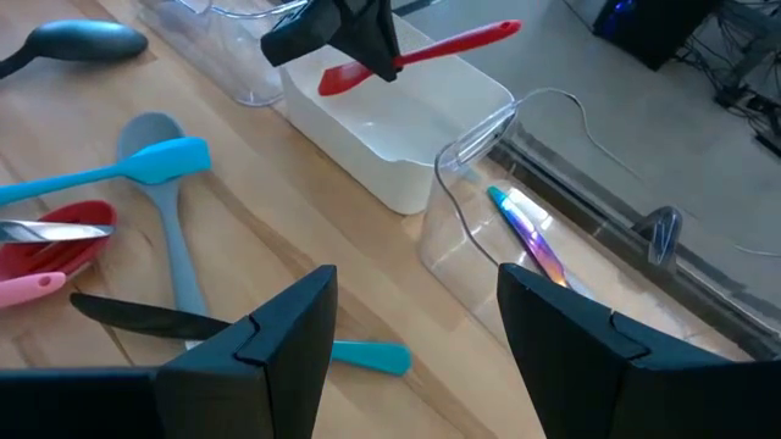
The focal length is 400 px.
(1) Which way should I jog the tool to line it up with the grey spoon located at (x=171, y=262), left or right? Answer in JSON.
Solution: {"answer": "left"}
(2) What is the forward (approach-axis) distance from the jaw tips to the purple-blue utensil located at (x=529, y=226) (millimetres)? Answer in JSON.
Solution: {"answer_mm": 253}
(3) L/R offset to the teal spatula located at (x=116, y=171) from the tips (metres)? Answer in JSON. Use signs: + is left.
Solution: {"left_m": 0.227}
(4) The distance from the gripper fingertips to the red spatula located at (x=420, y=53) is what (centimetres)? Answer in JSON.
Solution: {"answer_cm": 26.7}
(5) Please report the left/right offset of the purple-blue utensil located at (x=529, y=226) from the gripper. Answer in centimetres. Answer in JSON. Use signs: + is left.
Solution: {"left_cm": -12.2}
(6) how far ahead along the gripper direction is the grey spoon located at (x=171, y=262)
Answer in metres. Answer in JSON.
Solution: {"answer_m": 0.166}
